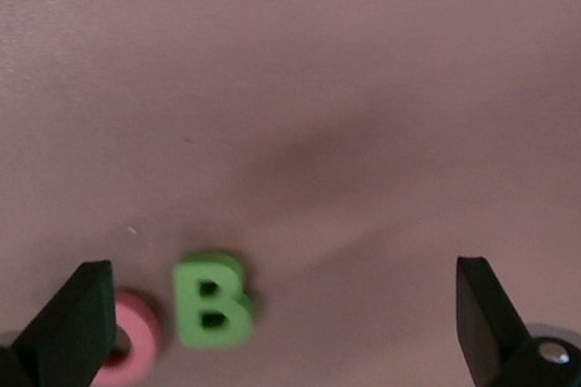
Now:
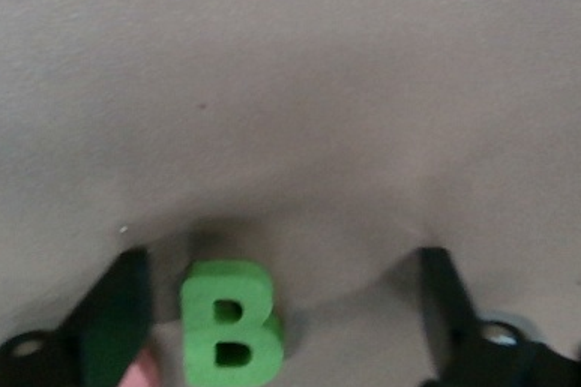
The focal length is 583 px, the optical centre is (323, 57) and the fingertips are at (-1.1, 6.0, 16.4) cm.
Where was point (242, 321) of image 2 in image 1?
[219, 296]
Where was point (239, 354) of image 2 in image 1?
[218, 321]
